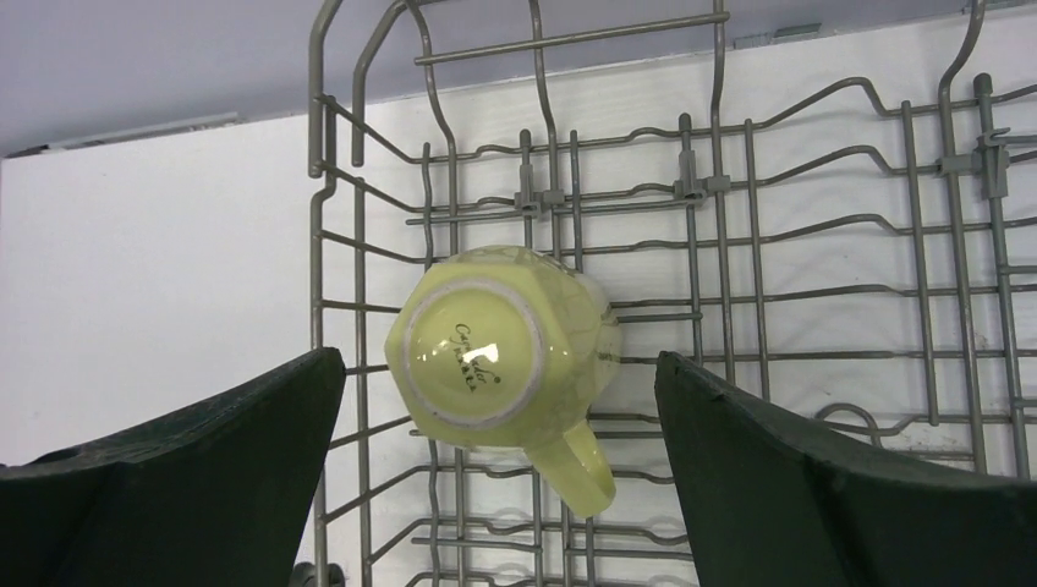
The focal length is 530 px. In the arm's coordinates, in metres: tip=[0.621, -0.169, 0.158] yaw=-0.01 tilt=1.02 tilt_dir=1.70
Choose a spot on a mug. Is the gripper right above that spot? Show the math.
Mug: pixel (501, 343)
Going straight down, the gripper lands at: (511, 360)
Gap right in the image: about -0.003 m
Gap up in the image: about 0.005 m
Image right, in the arm's axes = (cos(yaw), sin(yaw)) = (cos(-0.01), sin(-0.01)) = (1.000, -0.010)
Image up, in the arm's axes = (-sin(yaw), cos(yaw)) = (0.010, 1.000)
Move = gap right * image right + gap up * image up = -0.003 * (1.000, -0.010) + 0.005 * (0.010, 1.000) = (-0.003, 0.005) m
Target = tip + move = (0.621, -0.169) + (-0.003, 0.005) = (0.618, -0.164) m
Distance to move = sqrt((-0.003)^2 + 0.005^2) = 0.006 m
Lined up (within 0.02 m)? 0.006 < 0.02, so yes
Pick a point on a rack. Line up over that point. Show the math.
Rack: pixel (559, 207)
Going straight down, the gripper lands at: (511, 360)
Gap right in the image: about -0.003 m
Gap up in the image: about 0.083 m
Image right, in the arm's axes = (cos(yaw), sin(yaw)) = (cos(-0.01), sin(-0.01)) = (1.000, -0.010)
Image up, in the arm's axes = (-sin(yaw), cos(yaw)) = (0.010, 1.000)
Move = gap right * image right + gap up * image up = -0.003 * (1.000, -0.010) + 0.083 * (0.010, 1.000) = (-0.002, 0.083) m
Target = tip + move = (0.621, -0.169) + (-0.002, 0.083) = (0.619, -0.086) m
Distance to move = sqrt((-0.002)^2 + 0.083^2) = 0.083 m
Already lined up (within 0.02 m)? 0.083 >= 0.02, so no
